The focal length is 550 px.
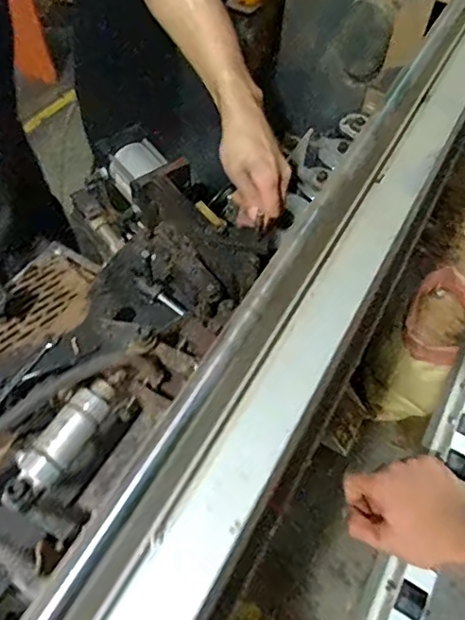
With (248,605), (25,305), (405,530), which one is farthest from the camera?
(248,605)

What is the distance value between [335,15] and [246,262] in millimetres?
422

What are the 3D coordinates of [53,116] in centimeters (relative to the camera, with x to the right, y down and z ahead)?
(-72.9, -78.9, 219.3)

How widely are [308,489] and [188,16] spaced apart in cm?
116.3

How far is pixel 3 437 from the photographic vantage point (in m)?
0.485

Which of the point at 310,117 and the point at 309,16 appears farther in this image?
the point at 310,117

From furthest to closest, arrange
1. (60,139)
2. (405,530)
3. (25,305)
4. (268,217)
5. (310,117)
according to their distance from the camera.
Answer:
(60,139) → (310,117) → (25,305) → (268,217) → (405,530)

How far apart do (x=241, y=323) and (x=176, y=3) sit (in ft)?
1.546

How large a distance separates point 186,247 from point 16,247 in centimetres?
26.4

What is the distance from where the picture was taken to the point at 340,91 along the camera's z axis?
84.9 cm

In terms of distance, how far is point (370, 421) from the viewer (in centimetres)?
150.0

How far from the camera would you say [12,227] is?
78.1cm

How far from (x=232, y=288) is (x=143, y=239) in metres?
0.171

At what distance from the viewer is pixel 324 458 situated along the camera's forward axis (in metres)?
1.467

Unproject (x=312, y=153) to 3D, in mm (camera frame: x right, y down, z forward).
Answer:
(117, -230, 785)

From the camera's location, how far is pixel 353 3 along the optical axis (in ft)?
2.378

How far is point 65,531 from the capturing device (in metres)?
0.469

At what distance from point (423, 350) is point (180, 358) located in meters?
0.891

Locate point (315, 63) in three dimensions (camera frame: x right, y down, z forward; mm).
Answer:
(131, -391, 837)

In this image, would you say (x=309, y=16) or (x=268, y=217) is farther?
(x=309, y=16)

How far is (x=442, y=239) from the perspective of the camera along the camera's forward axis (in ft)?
6.136

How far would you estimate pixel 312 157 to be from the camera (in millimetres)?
786

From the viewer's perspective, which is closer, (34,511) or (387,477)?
(34,511)
